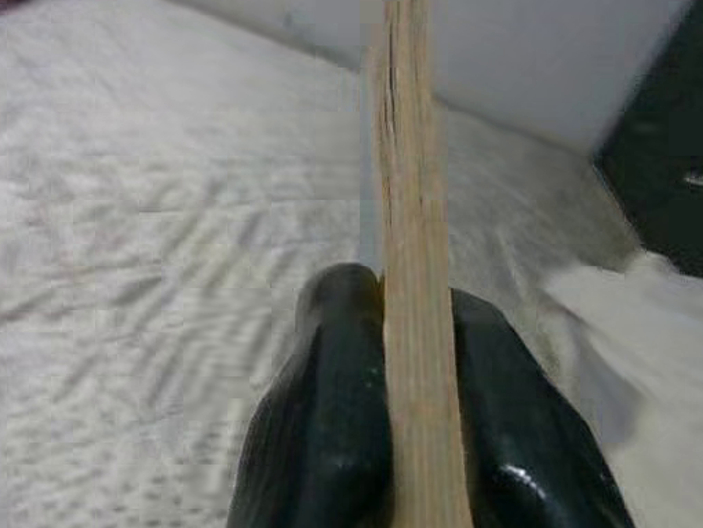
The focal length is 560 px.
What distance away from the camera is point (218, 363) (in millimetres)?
547

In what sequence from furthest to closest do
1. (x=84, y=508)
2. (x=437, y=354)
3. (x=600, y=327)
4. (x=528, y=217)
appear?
(x=528, y=217), (x=600, y=327), (x=84, y=508), (x=437, y=354)

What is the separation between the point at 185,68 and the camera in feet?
3.481

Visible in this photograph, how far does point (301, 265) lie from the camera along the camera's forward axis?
0.709 metres

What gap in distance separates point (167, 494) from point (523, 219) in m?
0.795

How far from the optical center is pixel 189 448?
469 mm

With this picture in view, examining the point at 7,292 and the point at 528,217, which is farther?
the point at 528,217

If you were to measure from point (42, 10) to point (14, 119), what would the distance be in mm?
431

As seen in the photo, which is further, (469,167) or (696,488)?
(469,167)

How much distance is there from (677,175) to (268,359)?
899 millimetres

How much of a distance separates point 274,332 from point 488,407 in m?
0.555

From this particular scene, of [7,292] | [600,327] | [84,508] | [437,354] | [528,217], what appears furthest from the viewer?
[528,217]

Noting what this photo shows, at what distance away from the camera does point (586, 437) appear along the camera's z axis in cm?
6.2

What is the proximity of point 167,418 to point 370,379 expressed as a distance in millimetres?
468

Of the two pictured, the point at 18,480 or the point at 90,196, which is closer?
the point at 18,480

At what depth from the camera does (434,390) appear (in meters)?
0.062

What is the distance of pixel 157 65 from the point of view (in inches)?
40.67

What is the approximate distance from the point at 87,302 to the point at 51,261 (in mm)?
70

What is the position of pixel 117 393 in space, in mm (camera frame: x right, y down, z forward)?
(-203, 113, 488)

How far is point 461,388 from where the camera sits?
0.210 feet

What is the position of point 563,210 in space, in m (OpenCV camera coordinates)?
(0.429, -0.109, 1.122)

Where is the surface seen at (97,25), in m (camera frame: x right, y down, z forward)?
(-0.493, -0.462, 1.089)

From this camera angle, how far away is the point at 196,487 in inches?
17.54
